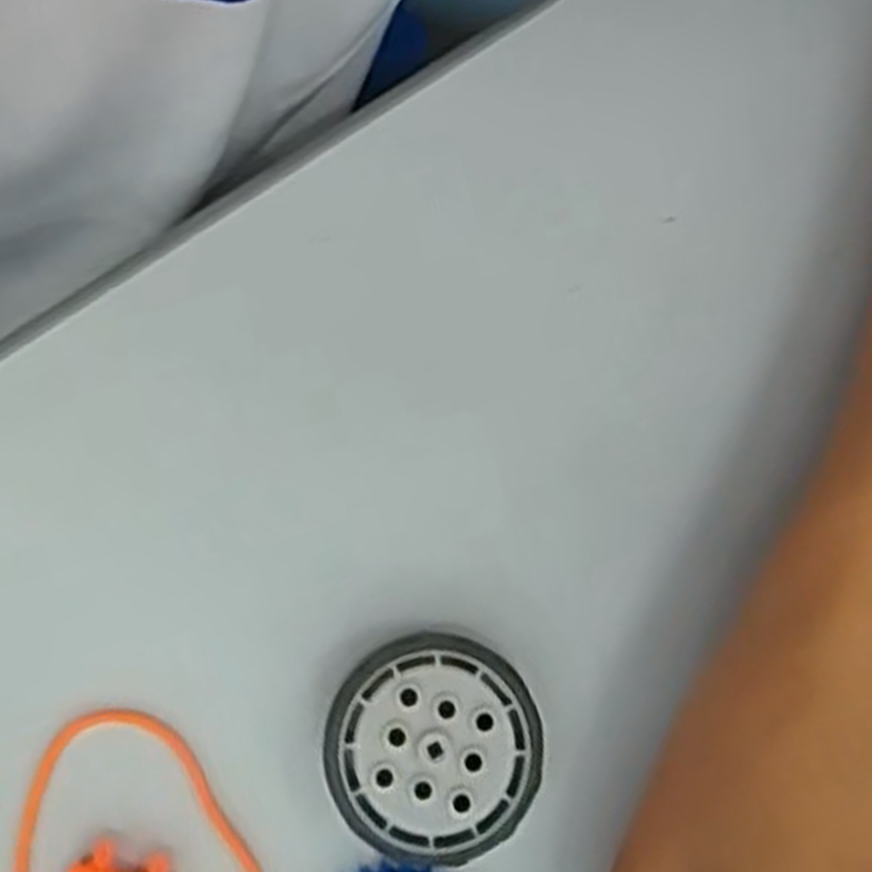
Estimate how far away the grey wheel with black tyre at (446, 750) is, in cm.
27.4
